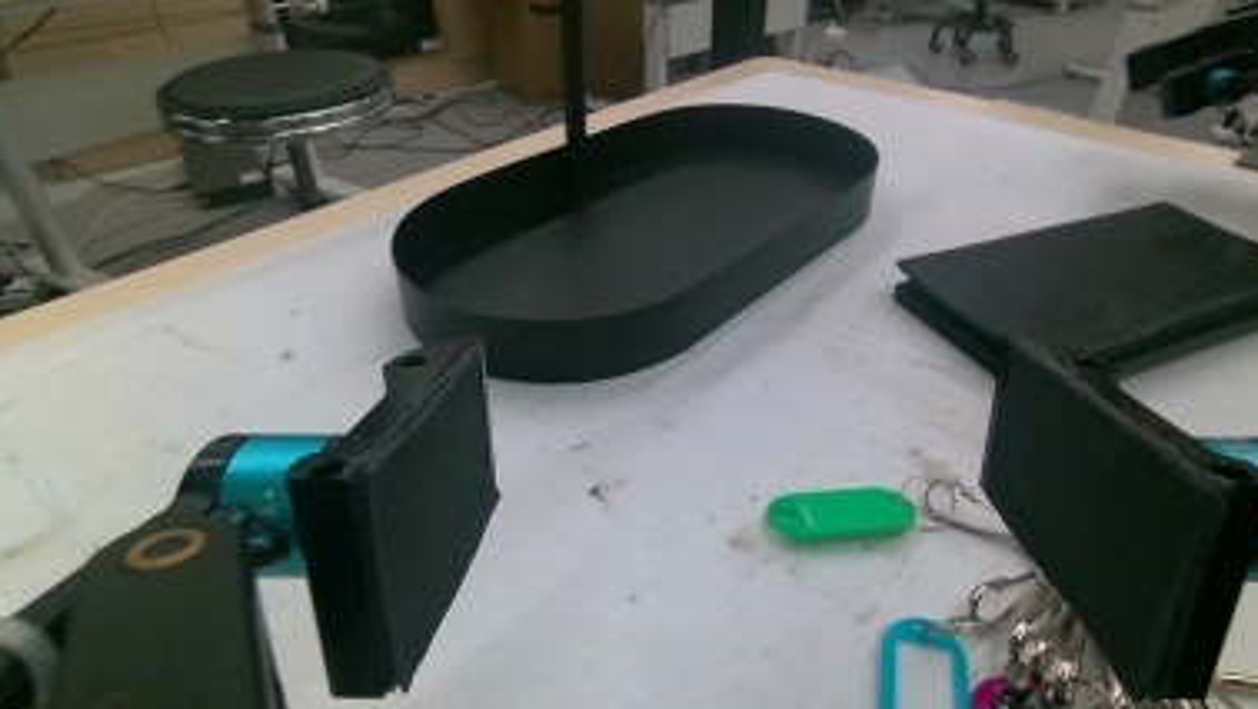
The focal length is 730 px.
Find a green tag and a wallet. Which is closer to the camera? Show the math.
Green tag: at (863, 514), depth ≈ 23.0 cm
Wallet: at (1129, 284), depth ≈ 32.7 cm
Comparison: 23.0 < 32.7
Answer: green tag
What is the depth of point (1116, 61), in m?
2.361
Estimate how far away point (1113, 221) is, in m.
0.380
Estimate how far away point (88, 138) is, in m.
1.419
